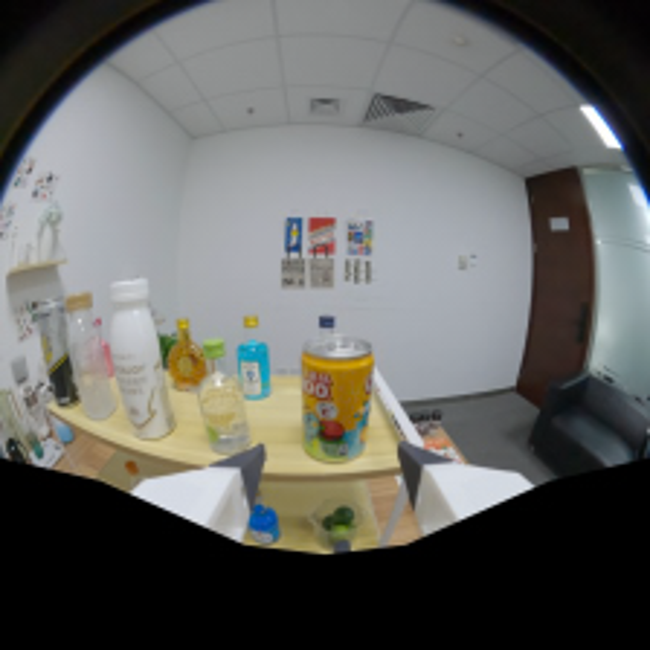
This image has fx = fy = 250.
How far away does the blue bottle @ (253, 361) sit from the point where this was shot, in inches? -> The estimated depth of the blue bottle @ (253, 361) from the camera is 10.9 in.
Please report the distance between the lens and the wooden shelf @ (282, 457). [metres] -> The camera sees the wooden shelf @ (282, 457) at a depth of 0.191 m.
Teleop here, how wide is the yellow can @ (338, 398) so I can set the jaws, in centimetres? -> The real width of the yellow can @ (338, 398) is roughly 4.8 cm.
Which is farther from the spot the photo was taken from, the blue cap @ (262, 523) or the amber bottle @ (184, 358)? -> When the blue cap @ (262, 523) and the amber bottle @ (184, 358) are compared by camera distance, the farther is the amber bottle.
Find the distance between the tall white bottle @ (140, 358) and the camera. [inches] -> Relative to the camera, the tall white bottle @ (140, 358) sits at a depth of 6.7 in.
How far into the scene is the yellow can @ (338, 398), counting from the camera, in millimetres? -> From the viewpoint of this photo, the yellow can @ (338, 398) is 169 mm away.
